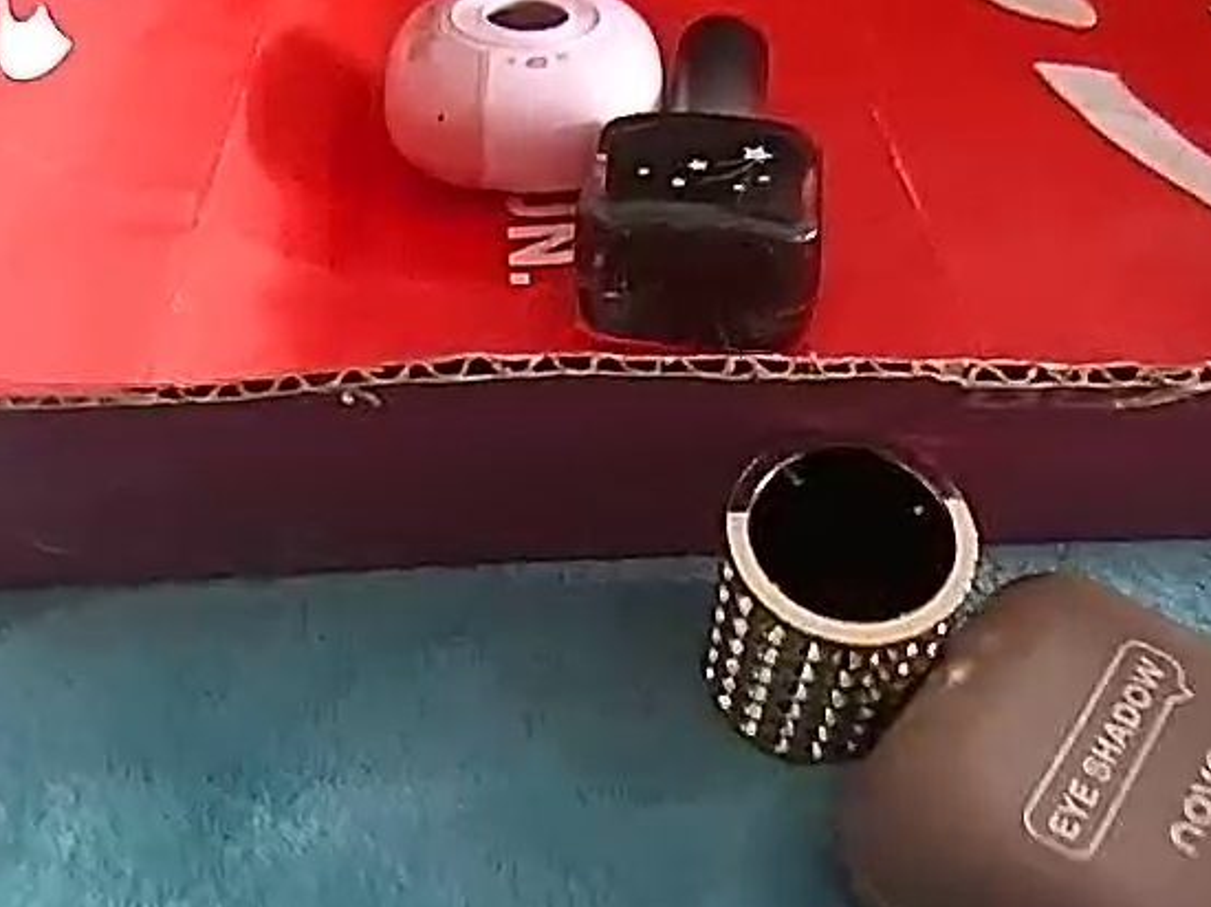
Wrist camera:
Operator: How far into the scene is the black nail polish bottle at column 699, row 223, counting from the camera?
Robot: about 7.2 inches
